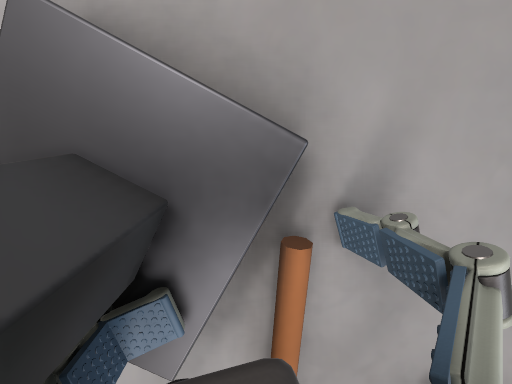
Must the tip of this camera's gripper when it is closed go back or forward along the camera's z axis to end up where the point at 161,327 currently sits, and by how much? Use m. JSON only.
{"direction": "back", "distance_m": 0.039}

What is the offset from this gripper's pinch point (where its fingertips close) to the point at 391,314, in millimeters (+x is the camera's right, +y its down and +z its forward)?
(92, 46, 12)

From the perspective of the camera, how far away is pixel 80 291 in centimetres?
7.3

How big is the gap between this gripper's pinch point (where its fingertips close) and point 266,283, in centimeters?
2.7

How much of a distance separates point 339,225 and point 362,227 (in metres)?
0.024

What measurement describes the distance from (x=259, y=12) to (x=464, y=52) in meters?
0.111

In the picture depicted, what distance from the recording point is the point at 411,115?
0.481 ft

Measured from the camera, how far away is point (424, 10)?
0.134m

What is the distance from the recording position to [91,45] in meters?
0.109

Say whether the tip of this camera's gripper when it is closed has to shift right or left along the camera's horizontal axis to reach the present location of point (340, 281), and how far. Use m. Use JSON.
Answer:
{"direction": "right", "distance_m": 0.056}

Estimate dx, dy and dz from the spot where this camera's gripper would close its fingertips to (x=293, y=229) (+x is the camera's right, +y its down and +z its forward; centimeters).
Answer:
(2.3, -1.5, 0.0)

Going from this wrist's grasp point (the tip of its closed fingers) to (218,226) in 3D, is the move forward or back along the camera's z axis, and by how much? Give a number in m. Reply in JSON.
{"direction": "back", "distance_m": 0.041}

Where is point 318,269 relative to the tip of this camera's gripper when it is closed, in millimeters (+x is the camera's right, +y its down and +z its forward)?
(40, 13, 6)

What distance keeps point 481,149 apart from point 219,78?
15.6cm

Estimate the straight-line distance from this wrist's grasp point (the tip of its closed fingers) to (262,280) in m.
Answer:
0.025

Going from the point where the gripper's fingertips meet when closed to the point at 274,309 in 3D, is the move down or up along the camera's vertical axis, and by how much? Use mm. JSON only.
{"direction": "down", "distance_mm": 44}

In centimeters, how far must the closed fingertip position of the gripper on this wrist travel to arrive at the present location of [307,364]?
10.1

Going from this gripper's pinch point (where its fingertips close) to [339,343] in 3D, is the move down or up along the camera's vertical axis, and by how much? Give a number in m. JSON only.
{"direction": "down", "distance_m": 0.071}

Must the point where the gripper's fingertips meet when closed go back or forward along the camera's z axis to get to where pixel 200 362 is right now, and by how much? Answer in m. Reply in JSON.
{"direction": "forward", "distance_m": 0.032}

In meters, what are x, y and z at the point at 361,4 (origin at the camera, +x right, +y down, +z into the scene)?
(0.055, -0.097, 0.134)
